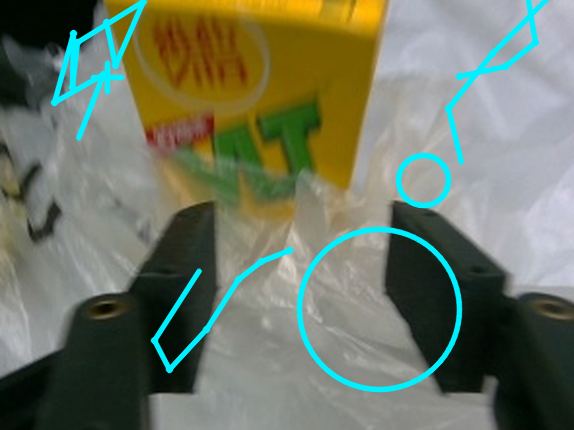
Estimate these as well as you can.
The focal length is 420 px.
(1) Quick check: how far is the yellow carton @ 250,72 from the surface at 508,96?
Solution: 19.0 cm
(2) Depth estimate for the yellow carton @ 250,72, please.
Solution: 10.2 cm
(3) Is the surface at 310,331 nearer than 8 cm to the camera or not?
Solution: no
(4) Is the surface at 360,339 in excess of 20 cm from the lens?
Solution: no
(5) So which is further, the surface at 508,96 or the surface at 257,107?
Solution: the surface at 508,96
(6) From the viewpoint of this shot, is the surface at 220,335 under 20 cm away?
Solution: yes
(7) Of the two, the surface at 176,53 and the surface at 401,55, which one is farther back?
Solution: the surface at 401,55
